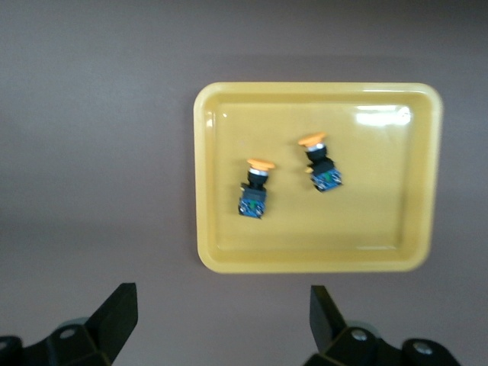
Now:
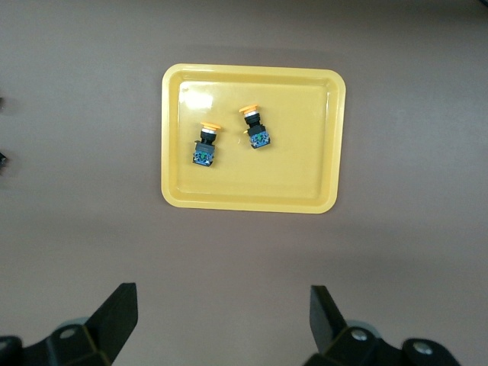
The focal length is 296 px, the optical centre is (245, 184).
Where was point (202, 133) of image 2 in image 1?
[250, 175]
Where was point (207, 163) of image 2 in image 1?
[258, 214]
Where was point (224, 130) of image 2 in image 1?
[277, 168]
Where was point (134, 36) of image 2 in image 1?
[151, 46]
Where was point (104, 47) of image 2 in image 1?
[110, 63]
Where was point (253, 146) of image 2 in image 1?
[318, 187]
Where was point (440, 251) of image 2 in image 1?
out of view
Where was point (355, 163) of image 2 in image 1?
[449, 202]
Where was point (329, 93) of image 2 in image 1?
[416, 113]
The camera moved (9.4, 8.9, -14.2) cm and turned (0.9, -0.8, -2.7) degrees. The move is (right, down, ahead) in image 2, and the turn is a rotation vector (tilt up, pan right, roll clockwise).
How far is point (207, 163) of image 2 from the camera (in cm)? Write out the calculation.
Match in image 1: (258, 214)
Lens distortion: small
Without the rotation = (258, 214) rotated by (-0.9, 0.8, 2.7) degrees = (261, 219)
Disparity in y = 219 - 163 = 56 px
Pixels from centre = 219 - 184 = 35 px
Depth = (focal length × move down - pixels from centre × move ahead) / disparity = (296 × 8.9 - 35 × (-14.2)) / 56 = (2634.4 - (-497)) / 56 = 3131.4 / 56 = 55.9 cm
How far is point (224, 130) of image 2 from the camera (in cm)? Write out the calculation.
Match in image 1: (277, 168)
Lens distortion: small
Without the rotation = (277, 168) rotated by (-0.9, 0.8, 2.7) degrees = (282, 174)
Disparity in x = 282 - 224 = 58 px
Pixels from centre = 282 - 245 = 37 px
Depth = (focal length × move right - pixels from centre × move ahead) / disparity = (296 × 9.4 - 37 × (-14.2)) / 58 = (2782.4 - (-525.4)) / 58 = 3307.8 / 58 = 57.0 cm
